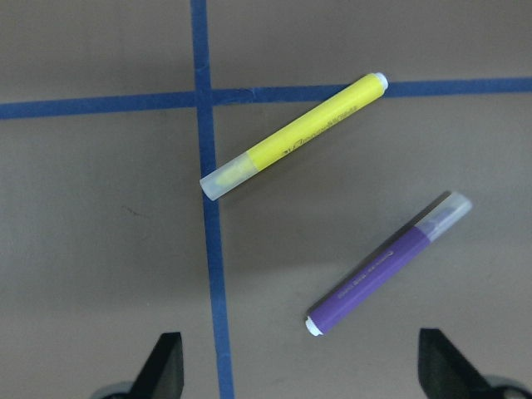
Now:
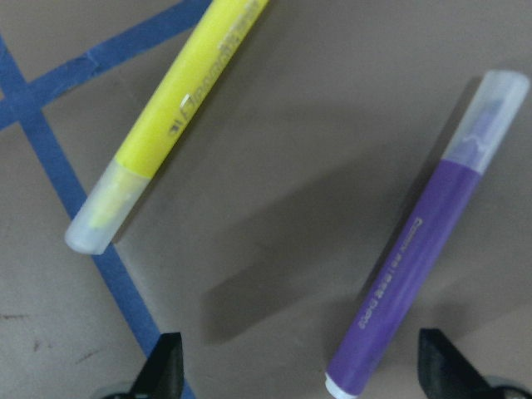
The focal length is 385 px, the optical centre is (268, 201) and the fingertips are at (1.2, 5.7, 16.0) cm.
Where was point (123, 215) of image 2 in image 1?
[236, 184]
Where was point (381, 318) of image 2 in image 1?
[351, 296]
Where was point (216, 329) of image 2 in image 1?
[255, 268]
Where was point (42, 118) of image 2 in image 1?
[211, 111]
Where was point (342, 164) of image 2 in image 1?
[361, 207]
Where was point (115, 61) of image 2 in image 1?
[265, 100]
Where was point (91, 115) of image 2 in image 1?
[238, 122]
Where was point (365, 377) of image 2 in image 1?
[332, 325]
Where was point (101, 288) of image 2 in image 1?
[200, 219]
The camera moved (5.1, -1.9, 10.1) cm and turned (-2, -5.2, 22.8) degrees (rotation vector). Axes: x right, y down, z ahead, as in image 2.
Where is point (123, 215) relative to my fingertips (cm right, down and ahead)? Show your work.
In image 1: (236, 184)
Lens distortion: small
With the camera's turn undone = (236, 184) rotated by (2, 5.2, -22.8) degrees = (263, 178)
Parallax in x = 263 - 123 = 140 px
Pixels from centre = 263 - 268 = -5 px
Depth = (focal length * move right - pixels from centre * move ahead) / parallax = (385 * 5.1 - (-5) * 10.1) / 140 = (1963.5 - (-50.5)) / 140 = 2014 / 140 = 14.4 cm
Right of the camera = (x - centre x) * depth / focal length = (123 - 268) * 14.4 / 385 = -5.4 cm
Down from the camera = (y - centre y) * depth / focal length = (215 - 201) * 14.4 / 385 = 0.5 cm
Offset = (right, down, depth) - fingertips = (-5.4, 0.5, 14.4) - (1.2, 5.7, 16.0) = (-6.6, -5.2, -1.6) cm
Between the fingers? no
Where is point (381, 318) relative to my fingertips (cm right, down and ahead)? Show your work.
In image 1: (351, 296)
Lens distortion: small
With the camera's turn undone = (351, 296) rotated by (2, 5.2, -22.8) degrees = (416, 237)
Parallax in y = 237 - 318 = -81 px
Pixels from centre = 237 - 201 = 36 px
Depth = (focal length * move down - pixels from centre * move ahead) / parallax = (385 * (-1.9) - 36 * 10.1) / (-81) = (-731.5 - 363.6) / (-81) = -1095.1 / (-81) = 13.5 cm
Right of the camera = (x - centre x) * depth / focal length = (381 - 268) * 13.5 / 385 = 4.0 cm
Down from the camera = (y - centre y) * depth / focal length = (318 - 201) * 13.5 / 385 = 4.1 cm
Offset = (right, down, depth) - fingertips = (4.0, 4.1, 13.5) - (1.2, 5.7, 16.0) = (2.8, -1.6, -2.5) cm
Between the fingers? maybe
